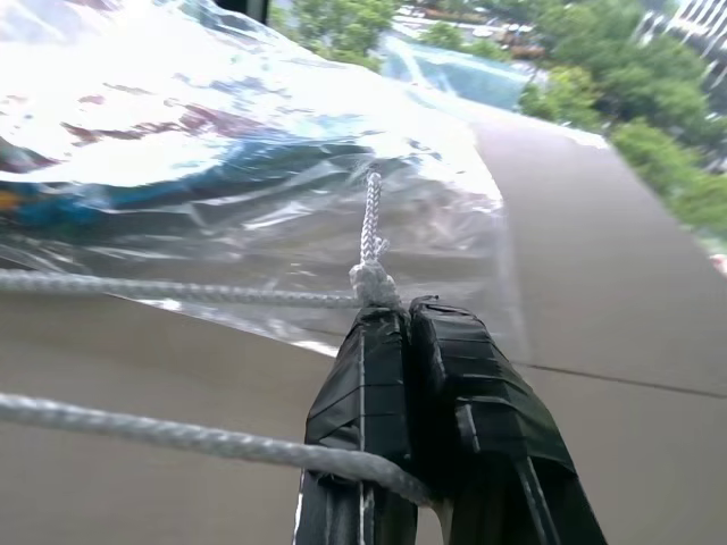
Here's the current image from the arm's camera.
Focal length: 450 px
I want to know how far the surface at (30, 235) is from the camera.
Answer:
7.4 inches
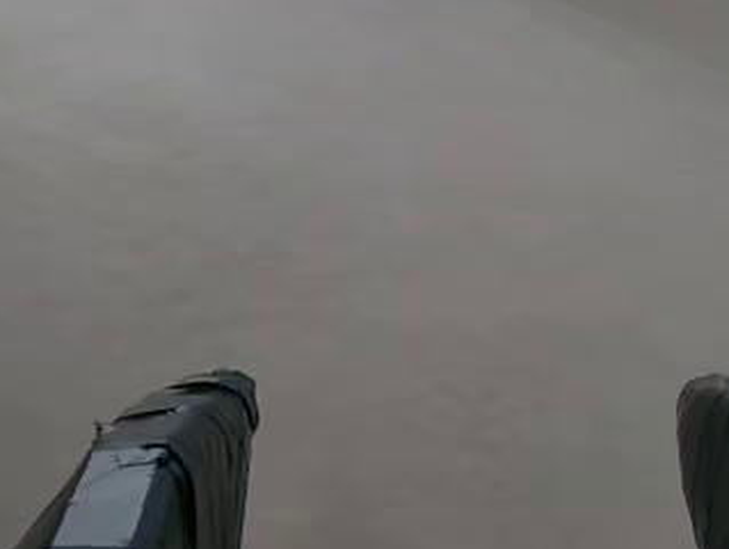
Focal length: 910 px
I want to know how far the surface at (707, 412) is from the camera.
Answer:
3.6 inches
